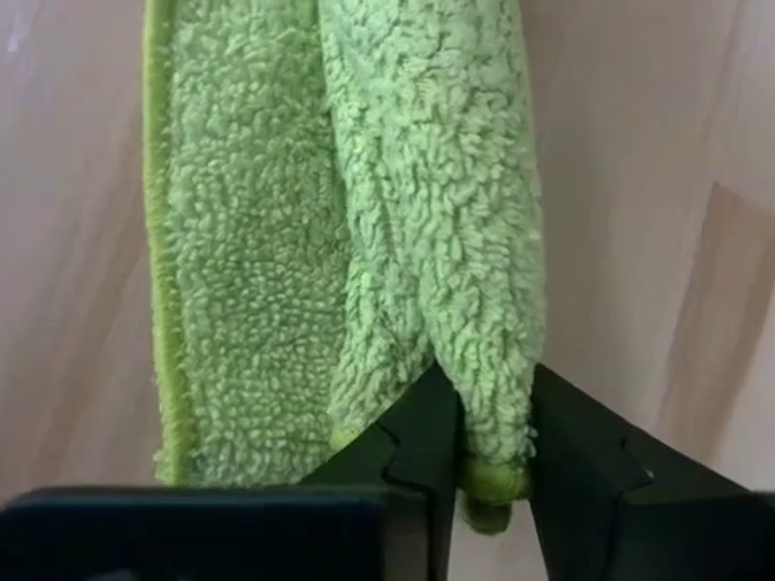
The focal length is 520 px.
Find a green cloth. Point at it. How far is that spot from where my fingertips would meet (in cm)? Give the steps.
Where the fingertips would meet: pixel (496, 387), depth ≈ 11.0 cm
Green cloth: pixel (344, 215), depth ≈ 11.7 cm
Ahead = object depth - fingertip depth = 11.7 - 11.0 = 0.7 cm
Right of the fingertips ≈ -3.3 cm
Down from the fingertips ≈ -3.7 cm
Total distance = √(ahead² + right² + down²) = √(0.7² + (-3.3)² + (-3.7)²) = 5.0 cm
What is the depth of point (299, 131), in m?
0.113
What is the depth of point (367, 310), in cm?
10.9
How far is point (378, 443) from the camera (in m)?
0.068
